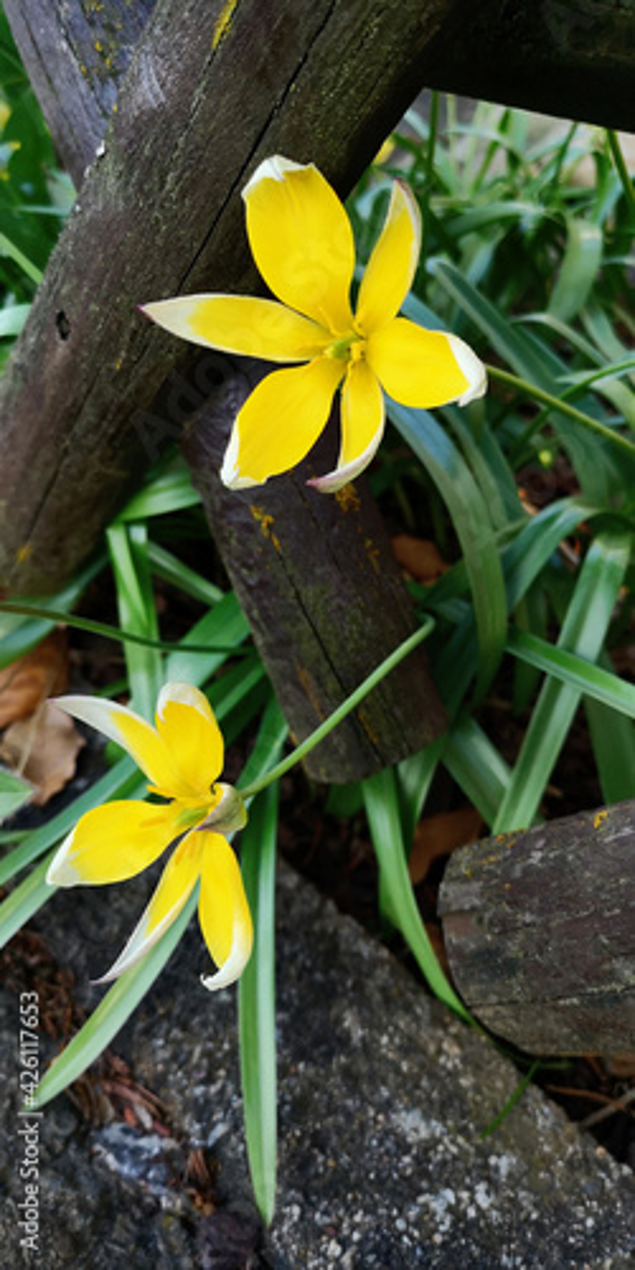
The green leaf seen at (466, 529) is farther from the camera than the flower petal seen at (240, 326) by 3.3 inches.
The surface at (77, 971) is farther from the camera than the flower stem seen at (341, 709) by 2.9 inches.
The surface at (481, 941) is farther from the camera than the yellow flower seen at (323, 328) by 2.4 inches.
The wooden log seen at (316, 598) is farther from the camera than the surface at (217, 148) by 1.8 inches.
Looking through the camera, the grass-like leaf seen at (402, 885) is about 14.2 inches away.
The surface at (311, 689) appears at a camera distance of 13.3 inches.
